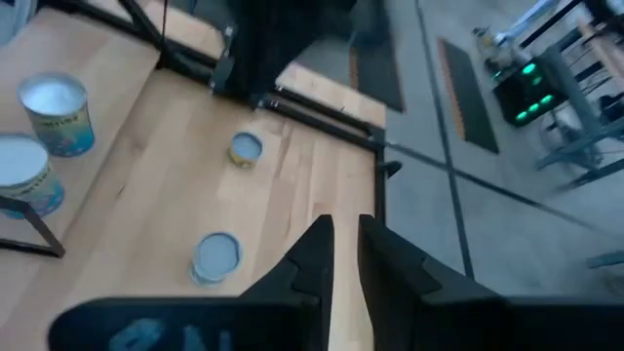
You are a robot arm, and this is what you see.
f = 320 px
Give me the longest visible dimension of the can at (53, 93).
about 115 millimeters
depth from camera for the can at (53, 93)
about 395 millimeters
